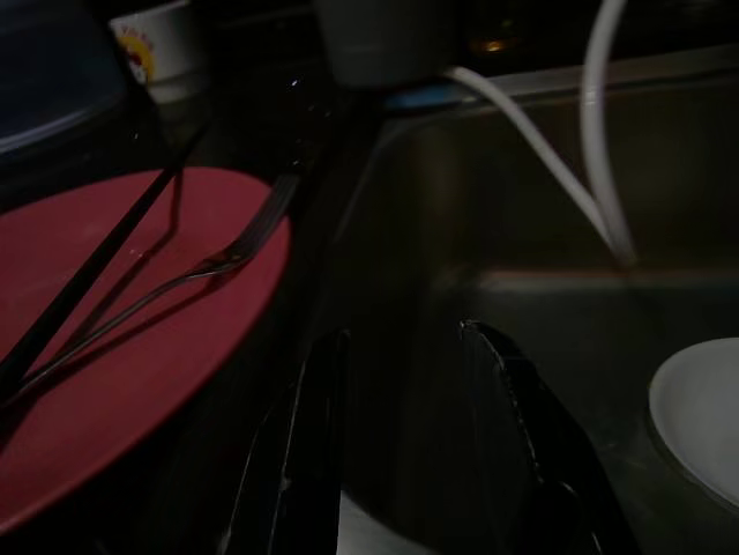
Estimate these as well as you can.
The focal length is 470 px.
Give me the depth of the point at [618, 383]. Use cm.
About 36.1 centimeters
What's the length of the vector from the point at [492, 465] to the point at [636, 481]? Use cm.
About 29.3 centimeters
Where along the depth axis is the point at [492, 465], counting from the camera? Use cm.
About 8.2 centimeters
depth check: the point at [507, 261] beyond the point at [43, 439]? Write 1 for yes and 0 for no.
1
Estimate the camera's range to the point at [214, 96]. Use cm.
About 46.6 centimeters
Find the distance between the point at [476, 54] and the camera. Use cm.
About 40.5 centimeters
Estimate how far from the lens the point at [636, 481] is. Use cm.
About 30.7 centimeters
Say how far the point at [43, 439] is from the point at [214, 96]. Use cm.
About 39.7 centimeters
